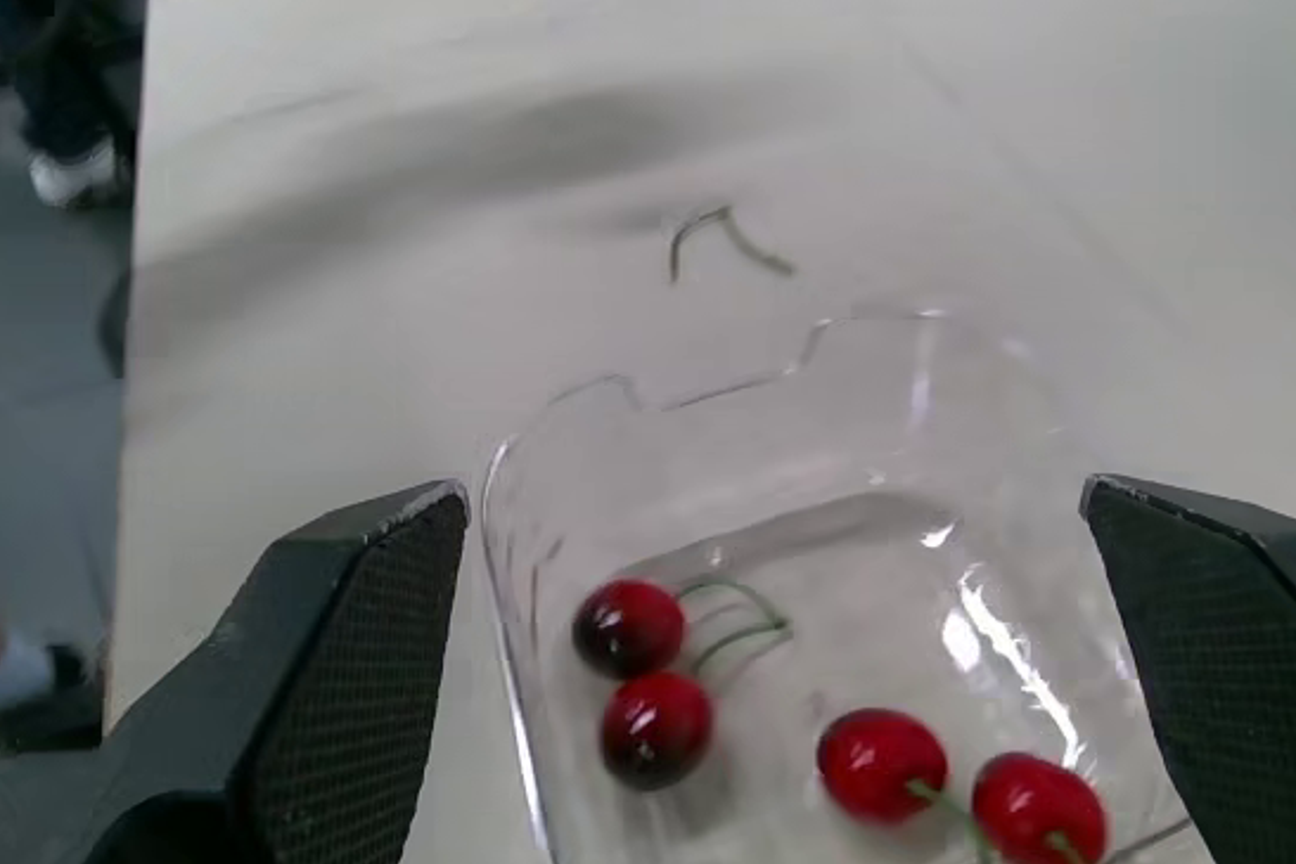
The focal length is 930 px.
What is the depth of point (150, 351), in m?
0.383
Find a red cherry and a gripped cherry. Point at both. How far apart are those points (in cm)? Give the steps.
Red cherry: pixel (875, 751), depth ≈ 23.0 cm
Gripped cherry: pixel (659, 716), depth ≈ 23.7 cm
Offset across the image ≈ 5.4 cm
Depth offset = 23.7 - 23.0 = 0.7 cm
Distance = sqrt(offset across the image^2 + depth offset^2) = sqrt(5.4^2 + 0.7^2) = 5.4 cm
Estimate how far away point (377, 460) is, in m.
0.334
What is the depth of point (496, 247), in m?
0.408
